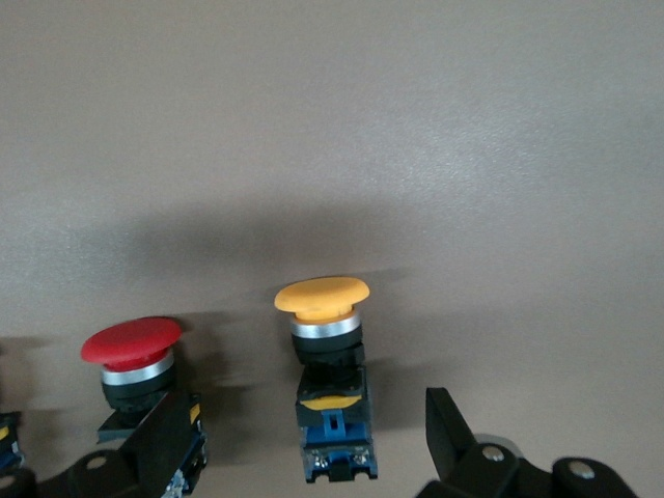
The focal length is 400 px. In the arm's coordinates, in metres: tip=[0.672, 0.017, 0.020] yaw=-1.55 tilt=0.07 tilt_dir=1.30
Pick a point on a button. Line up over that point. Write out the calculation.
Button: at (324, 375)
Going straight down, the gripper lands at: (307, 396)
Gap right in the picture ≈ 0.006 m
Gap up in the picture ≈ 0.009 m
Picture right, in the arm's axes = (cos(yaw), sin(yaw)) = (cos(-1.55), sin(-1.55)) = (0.021, -1.000)
Picture up, in the arm's axes = (-sin(yaw), cos(yaw)) = (1.000, 0.021)
Move = gap right × picture right + gap up × picture up = 0.006 × (0.021, -1.000) + 0.009 × (1.000, 0.021) = (0.009, -0.006) m
New position = tip + move = (0.672, 0.017) + (0.009, -0.006) = (0.681, 0.011) m
Length of the move = √(0.009² + (-0.006)²) = 0.011 m
Lined up before moving (within 0.02 m)? 0.011 < 0.02, so yes
